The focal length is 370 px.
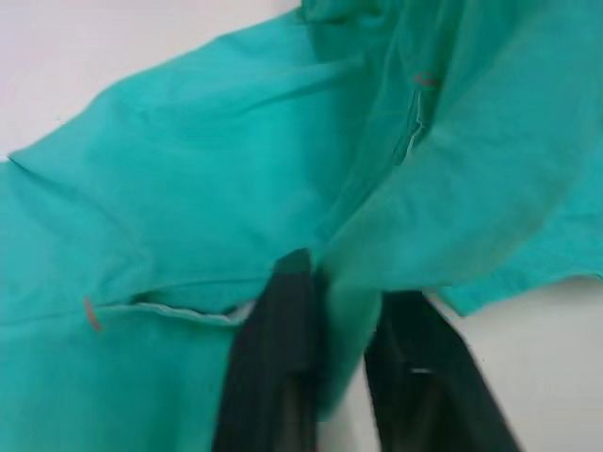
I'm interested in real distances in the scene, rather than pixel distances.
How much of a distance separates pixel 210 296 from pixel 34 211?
103 mm

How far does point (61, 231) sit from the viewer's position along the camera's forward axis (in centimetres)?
15.9

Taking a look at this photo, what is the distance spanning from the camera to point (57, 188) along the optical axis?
0.556 feet

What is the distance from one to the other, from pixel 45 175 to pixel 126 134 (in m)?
0.041

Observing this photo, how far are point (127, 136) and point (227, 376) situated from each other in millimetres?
152

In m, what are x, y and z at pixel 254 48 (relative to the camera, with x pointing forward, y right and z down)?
(0.197, -0.025, -0.096)

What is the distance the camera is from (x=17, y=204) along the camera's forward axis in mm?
168

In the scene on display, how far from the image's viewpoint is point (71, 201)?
0.165 m

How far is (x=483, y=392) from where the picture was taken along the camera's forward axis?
0.061m

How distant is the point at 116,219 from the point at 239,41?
0.116m

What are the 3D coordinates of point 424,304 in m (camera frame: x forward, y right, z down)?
(0.066, 0.022, 0.014)

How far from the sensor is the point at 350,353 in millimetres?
67

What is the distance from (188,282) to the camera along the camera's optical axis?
0.430 ft

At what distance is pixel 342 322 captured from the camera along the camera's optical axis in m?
0.066

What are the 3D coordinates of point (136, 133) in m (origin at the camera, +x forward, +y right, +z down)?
(0.178, -0.080, -0.046)

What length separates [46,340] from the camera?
0.136m
